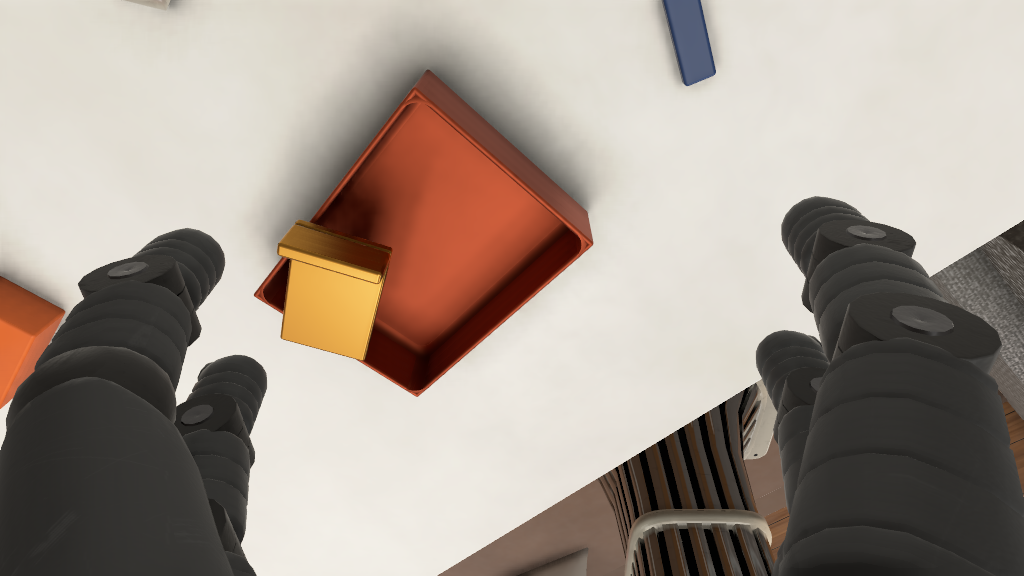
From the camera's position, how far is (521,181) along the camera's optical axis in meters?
0.27

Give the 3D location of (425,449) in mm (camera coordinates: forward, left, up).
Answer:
(442, 72, -134)

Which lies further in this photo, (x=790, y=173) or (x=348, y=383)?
(x=348, y=383)

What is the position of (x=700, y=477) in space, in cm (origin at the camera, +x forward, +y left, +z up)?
(88.7, -31.4, -31.6)

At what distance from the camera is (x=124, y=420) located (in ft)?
0.21

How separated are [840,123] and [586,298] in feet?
0.56

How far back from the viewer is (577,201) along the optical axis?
314mm

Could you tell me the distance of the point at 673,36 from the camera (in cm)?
25.6

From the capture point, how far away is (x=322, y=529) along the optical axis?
1.684 ft

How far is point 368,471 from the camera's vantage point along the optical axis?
1.513 ft

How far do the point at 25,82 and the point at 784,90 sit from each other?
40.3 cm

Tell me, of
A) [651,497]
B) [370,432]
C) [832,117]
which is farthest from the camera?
[651,497]

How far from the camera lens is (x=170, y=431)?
0.217 feet

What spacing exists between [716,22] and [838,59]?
2.60 inches

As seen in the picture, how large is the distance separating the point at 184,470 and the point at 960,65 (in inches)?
14.07

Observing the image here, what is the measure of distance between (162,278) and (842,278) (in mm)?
122

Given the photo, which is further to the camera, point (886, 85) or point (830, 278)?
point (886, 85)

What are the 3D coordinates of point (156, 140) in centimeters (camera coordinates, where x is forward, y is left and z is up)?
(30.1, 20.1, 8.4)

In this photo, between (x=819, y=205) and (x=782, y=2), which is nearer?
(x=819, y=205)

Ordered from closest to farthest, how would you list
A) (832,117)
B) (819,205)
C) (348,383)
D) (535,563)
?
1. (819,205)
2. (832,117)
3. (348,383)
4. (535,563)

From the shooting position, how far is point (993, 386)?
64mm

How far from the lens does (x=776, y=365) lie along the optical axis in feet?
0.44

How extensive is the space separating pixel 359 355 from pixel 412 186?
0.353 feet
